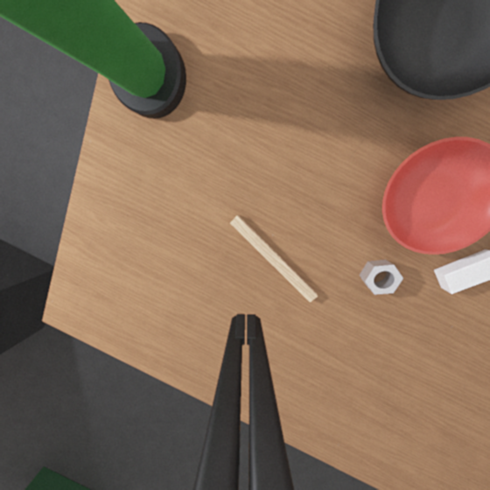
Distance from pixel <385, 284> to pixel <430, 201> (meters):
0.114
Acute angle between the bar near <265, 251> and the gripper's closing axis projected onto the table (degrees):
44
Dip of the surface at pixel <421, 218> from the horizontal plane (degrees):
0
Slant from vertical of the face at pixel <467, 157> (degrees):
50
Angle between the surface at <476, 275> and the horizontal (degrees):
0
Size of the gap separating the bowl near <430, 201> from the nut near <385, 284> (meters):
0.025
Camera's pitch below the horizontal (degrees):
73
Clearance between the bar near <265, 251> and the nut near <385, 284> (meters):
0.062
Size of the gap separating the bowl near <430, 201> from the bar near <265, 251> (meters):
0.118
